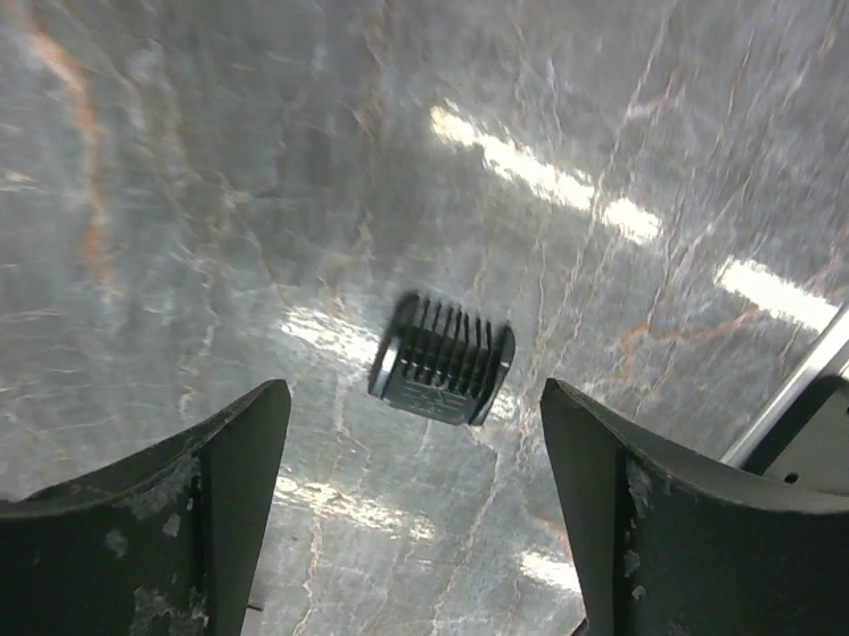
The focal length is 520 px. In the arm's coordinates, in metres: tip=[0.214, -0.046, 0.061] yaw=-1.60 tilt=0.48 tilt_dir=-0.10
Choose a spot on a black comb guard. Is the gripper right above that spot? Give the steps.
Black comb guard: at (441, 367)
Where the gripper would land: (411, 326)
Gap right in the image ≈ 0.011 m
Gap up in the image ≈ -0.017 m
Image right, in the arm's axes = (cos(yaw), sin(yaw)) = (cos(-1.60), sin(-1.60)) = (-0.029, -1.000)
Image up, in the arm's axes = (-sin(yaw), cos(yaw)) = (1.000, -0.029)
Move = gap right × image right + gap up × image up = 0.011 × (-0.029, -1.000) + (-0.017) × (1.000, -0.029) = (-0.017, -0.011) m
New position = tip + move = (0.214, -0.046) + (-0.017, -0.011) = (0.197, -0.057) m
Length of the move = √((-0.017)² + (-0.011)²) = 0.02025 m
Lined up (within 0.02 m)? 0.02025 ≥ 0.02, so no
